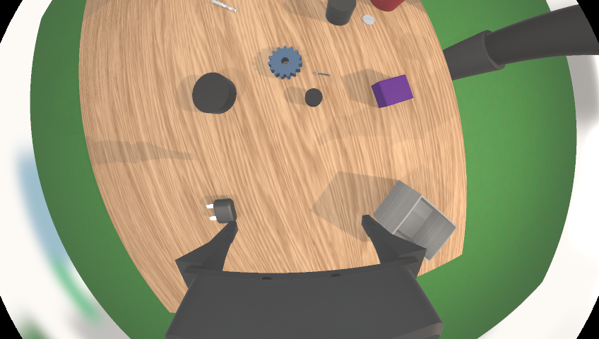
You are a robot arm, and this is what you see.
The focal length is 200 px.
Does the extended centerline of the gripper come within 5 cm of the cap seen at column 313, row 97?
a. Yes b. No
b.

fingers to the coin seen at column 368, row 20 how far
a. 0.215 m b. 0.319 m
b.

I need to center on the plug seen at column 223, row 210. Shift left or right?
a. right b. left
b.

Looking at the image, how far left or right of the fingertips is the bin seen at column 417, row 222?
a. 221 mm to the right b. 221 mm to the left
a.

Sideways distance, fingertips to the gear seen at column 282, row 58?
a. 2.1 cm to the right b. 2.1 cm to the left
b.

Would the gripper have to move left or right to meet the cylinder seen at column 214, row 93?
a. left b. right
a.

